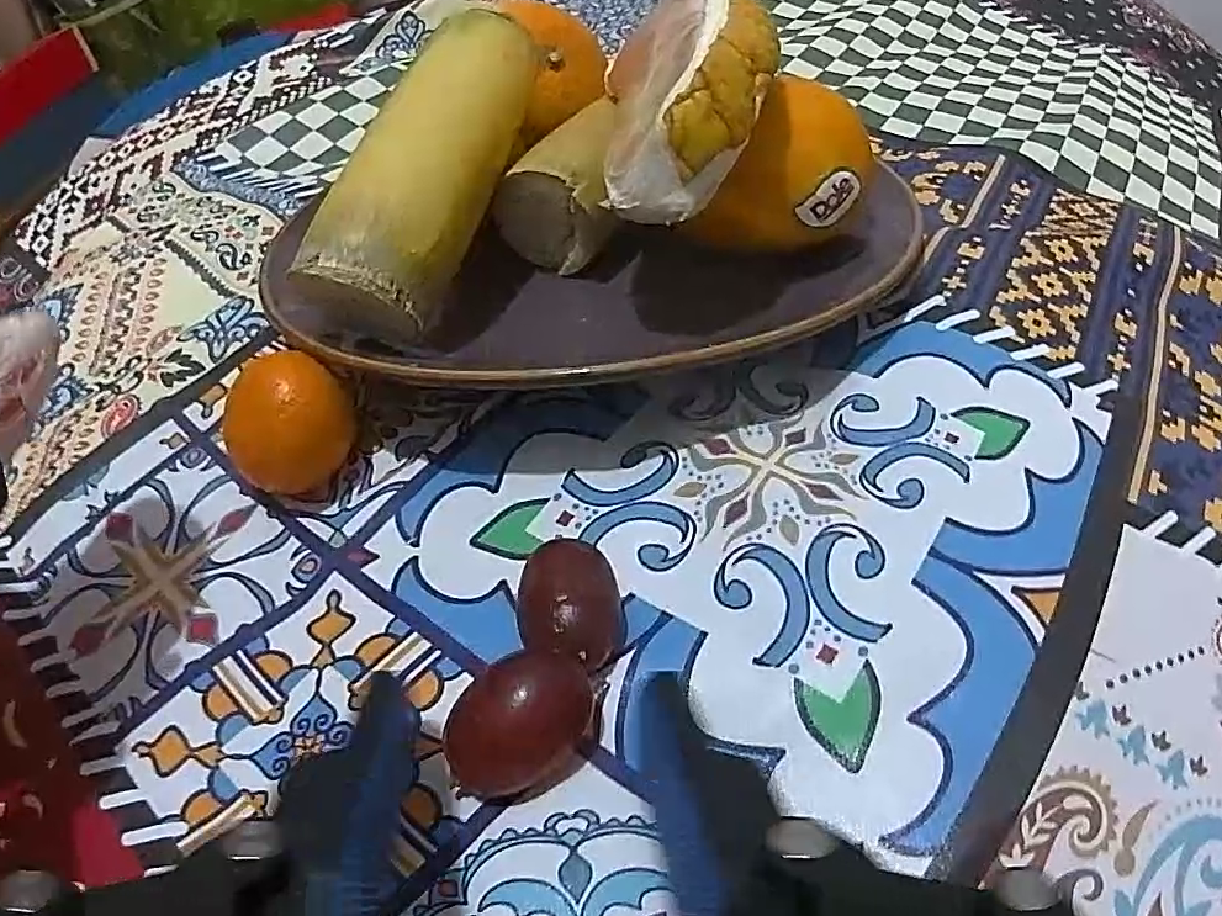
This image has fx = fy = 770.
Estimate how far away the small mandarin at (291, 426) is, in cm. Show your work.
Actual size ~ 3.3 cm
Opposite edges: (252, 489), (328, 368)
Size in the image = sqrt((328 - 252)**2 + (489 - 368)**2) = 143 px
Depth = focal length * actual size / size in the image = 770 * 3.3 / 143 = 17.8 cm
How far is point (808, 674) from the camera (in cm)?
11.9
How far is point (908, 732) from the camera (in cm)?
10.9
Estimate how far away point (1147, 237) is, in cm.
16.4
